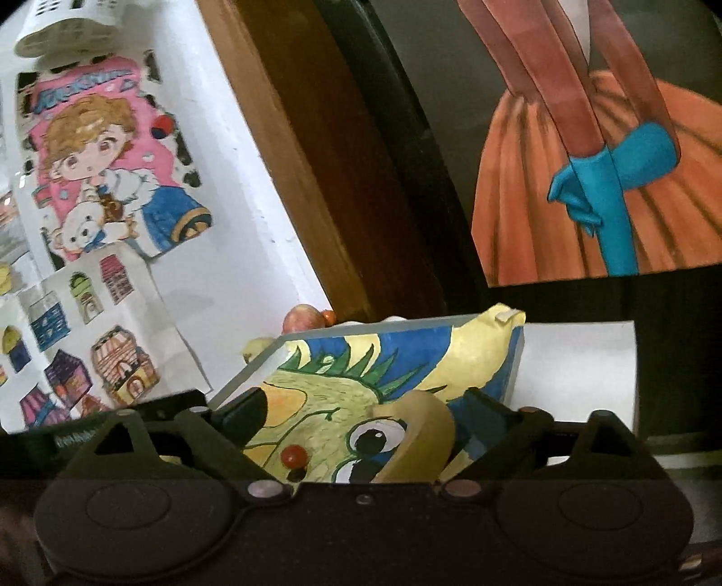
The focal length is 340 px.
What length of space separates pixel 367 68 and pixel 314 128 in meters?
0.196

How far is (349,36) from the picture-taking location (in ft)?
1.559

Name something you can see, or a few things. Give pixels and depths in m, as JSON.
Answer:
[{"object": "white ledge", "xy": [582, 365], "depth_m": 0.251}, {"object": "small orange fruit", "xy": [328, 317], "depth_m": 0.554}, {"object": "yellow banana", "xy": [427, 433], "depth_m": 0.214}]

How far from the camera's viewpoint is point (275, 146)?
0.442 meters

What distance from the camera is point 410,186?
604mm

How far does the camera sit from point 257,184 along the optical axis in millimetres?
509

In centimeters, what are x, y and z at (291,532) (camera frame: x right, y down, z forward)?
(-1.2, 3.6, 4.5)

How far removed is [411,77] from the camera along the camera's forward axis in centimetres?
47.6

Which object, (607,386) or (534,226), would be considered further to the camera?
(534,226)

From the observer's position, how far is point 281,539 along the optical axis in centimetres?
4.3

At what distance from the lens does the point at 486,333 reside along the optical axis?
1.045 ft

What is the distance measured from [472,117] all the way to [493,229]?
0.670 ft

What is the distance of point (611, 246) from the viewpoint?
0.454 meters

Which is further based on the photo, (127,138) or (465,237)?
(465,237)

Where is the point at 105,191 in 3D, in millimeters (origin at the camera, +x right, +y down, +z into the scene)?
(-358, -166, 340)

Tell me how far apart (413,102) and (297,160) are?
0.246 m

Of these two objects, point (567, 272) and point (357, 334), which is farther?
point (567, 272)

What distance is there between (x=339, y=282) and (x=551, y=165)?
398 millimetres
